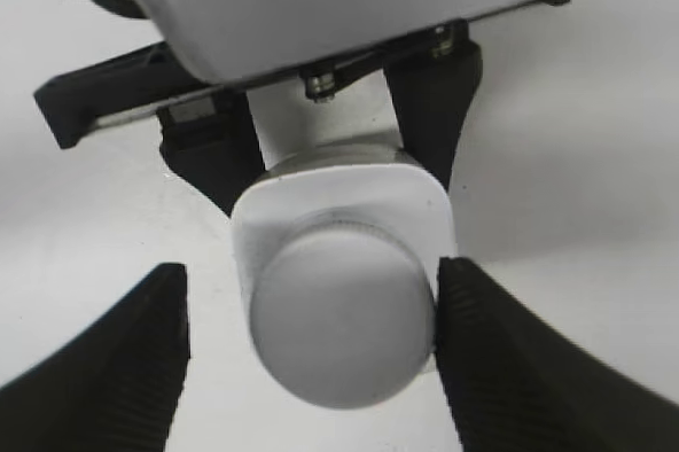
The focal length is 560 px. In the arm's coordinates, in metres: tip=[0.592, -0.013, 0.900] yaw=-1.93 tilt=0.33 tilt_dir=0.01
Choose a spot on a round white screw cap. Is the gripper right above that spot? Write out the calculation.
Round white screw cap: pixel (341, 316)
Going straight down, the gripper lands at: (312, 303)
Offset right in the picture ≈ 0.006 m
Offset up in the picture ≈ -0.002 m
Picture right, in the arm's axes = (cos(yaw), sin(yaw)) = (cos(-1.93), sin(-1.93)) = (-0.352, -0.936)
Picture up, in the arm's axes = (-sin(yaw), cos(yaw)) = (0.936, -0.352)
Move = offset right × picture right + offset up × picture up = 0.006 × (-0.352, -0.936) + (-0.002) × (0.936, -0.352) = (-0.004, -0.005) m
Goal = tip + move = (0.592, -0.013) + (-0.004, -0.005) = (0.588, -0.018) m
Length of the move = √((-0.004)² + (-0.005)²) = 0.006 m
Lined up (within 0.02 m)? 0.006 < 0.02, so yes
